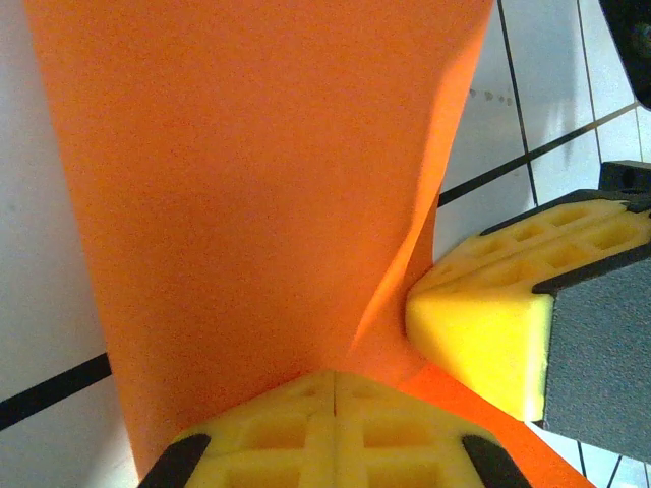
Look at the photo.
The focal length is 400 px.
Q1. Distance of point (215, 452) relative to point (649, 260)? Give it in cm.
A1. approx. 8.8 cm

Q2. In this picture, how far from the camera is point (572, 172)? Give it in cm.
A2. approx. 20.8 cm

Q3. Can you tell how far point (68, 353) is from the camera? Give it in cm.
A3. approx. 6.4 cm

